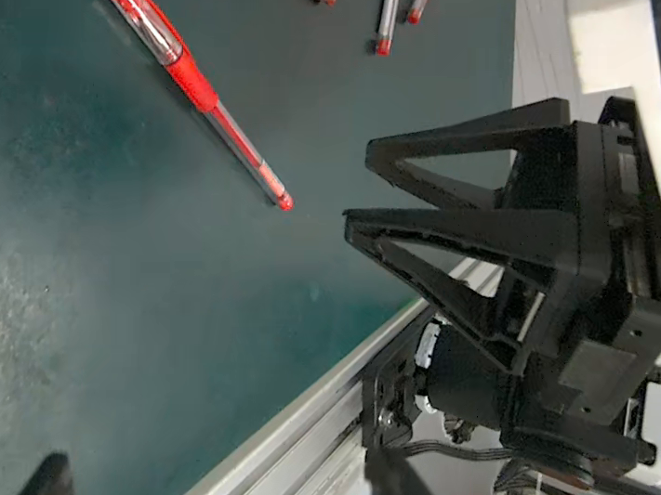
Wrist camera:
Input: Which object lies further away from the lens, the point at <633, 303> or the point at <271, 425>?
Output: point at <271, 425>
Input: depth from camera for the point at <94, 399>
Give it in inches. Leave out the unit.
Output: 9.3
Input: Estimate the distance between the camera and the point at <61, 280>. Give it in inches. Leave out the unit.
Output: 8.3
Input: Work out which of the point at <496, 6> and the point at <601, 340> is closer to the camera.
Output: point at <601, 340>
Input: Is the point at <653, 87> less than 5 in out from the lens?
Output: No
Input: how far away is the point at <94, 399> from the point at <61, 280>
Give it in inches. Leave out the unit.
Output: 1.9
